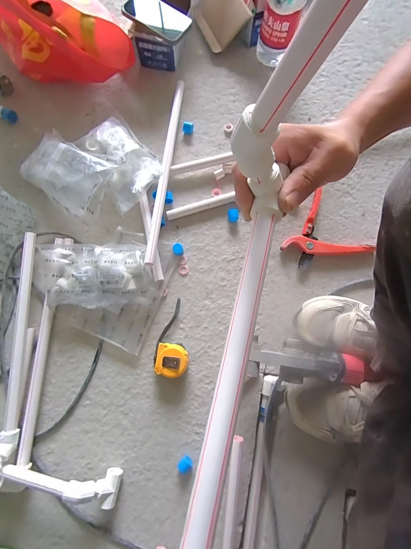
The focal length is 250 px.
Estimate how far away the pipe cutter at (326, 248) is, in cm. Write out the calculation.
Edges: (316, 189), (372, 252)
Real size across the line of sight ~ 18.9 cm
Size in pixels = sqrt((372 - 316)**2 + (252 - 189)**2) = 84 px
Distance from the camera = focal length * real size / size in pixels = 250 * 18.9 / 84 = 56.2 cm
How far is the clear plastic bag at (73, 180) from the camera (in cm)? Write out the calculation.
Edges: (23, 162), (101, 207)
Real size across the line of sight ~ 20.3 cm
Size in pixels = sqrt((101 - 23)**2 + (207 - 162)**2) = 90 px
Distance from the camera = focal length * real size / size in pixels = 250 * 20.3 / 90 = 56.4 cm
